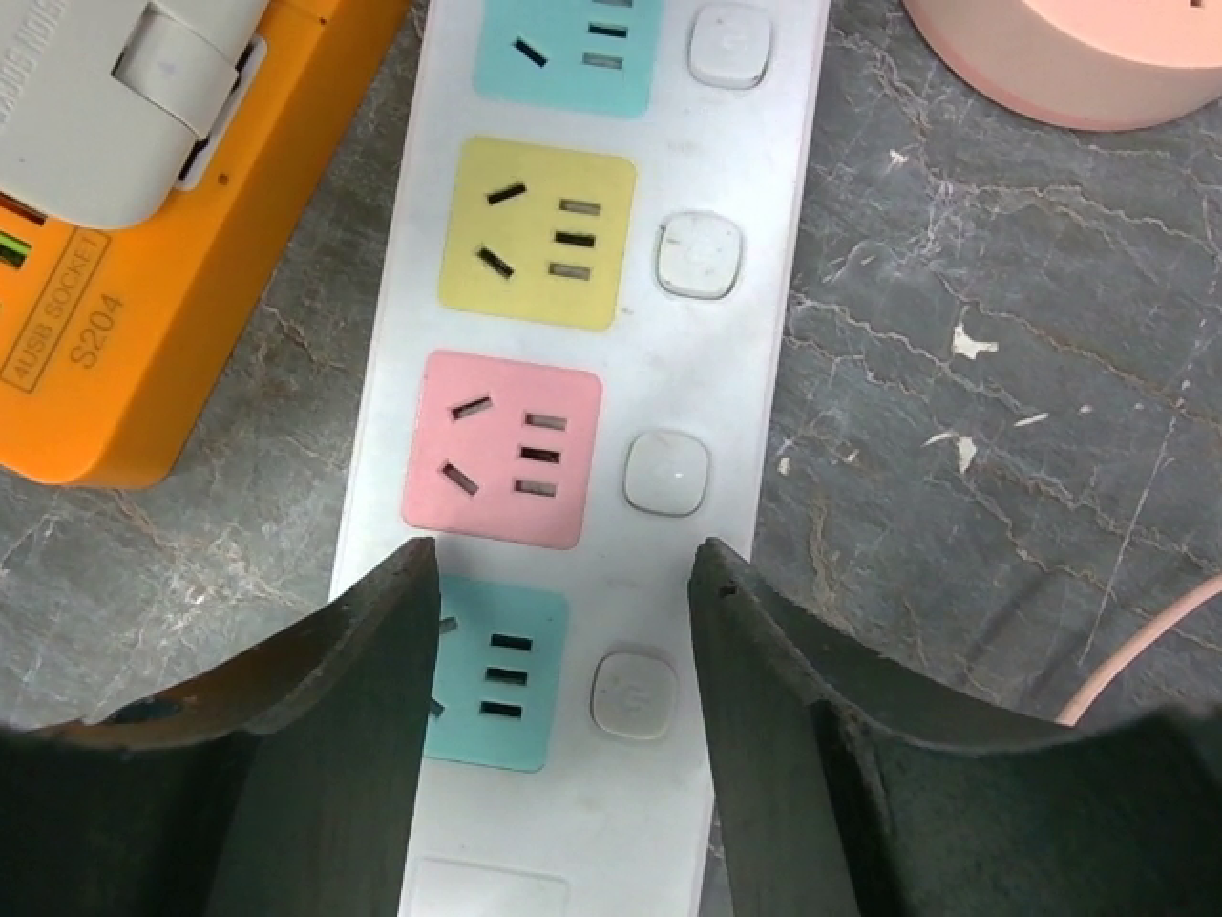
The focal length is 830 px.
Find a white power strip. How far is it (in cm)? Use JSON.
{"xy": [573, 362], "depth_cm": 15.4}
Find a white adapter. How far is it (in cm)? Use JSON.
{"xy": [56, 94], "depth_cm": 13.2}
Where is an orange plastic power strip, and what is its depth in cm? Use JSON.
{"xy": [56, 333], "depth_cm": 15.4}
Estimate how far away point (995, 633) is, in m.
0.19
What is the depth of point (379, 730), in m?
0.10
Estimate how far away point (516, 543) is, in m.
0.15
